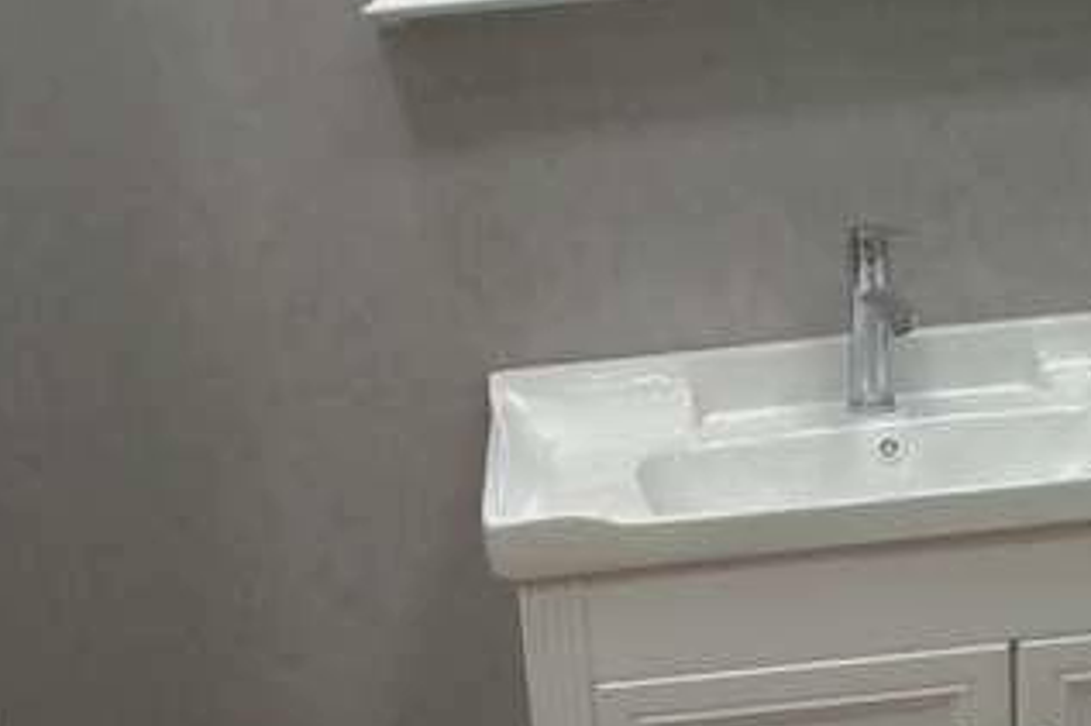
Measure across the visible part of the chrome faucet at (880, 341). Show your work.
Actual size: about 18.1 cm
Edge pixels: (878, 411), (884, 229)
Size in pixels = sqrt((884 - 878)^2 + (411 - 229)^2) = 182 px
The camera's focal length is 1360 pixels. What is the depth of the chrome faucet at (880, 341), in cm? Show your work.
Distance from the camera = focal length * actual size / size in pixels = 1360 * 18.1 / 182 = 135.3 cm
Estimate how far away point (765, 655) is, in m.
1.007
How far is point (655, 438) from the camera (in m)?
1.324
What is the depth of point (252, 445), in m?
1.404
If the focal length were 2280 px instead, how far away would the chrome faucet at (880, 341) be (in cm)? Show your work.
Distance from the camera = focal length * actual size / size in pixels = 2280 * 18.1 / 182 = 226.7 cm
